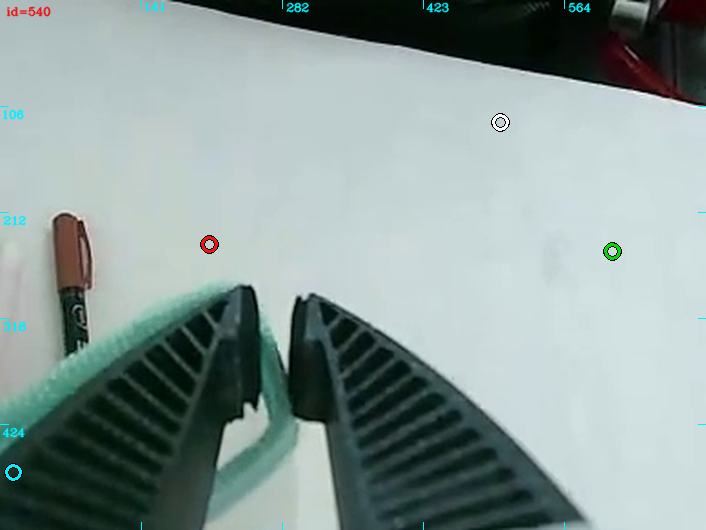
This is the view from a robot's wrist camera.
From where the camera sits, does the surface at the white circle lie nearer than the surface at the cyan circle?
no
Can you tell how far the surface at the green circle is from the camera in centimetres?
Approximately 42.4 centimeters.
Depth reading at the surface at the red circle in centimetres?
41.9 centimeters.
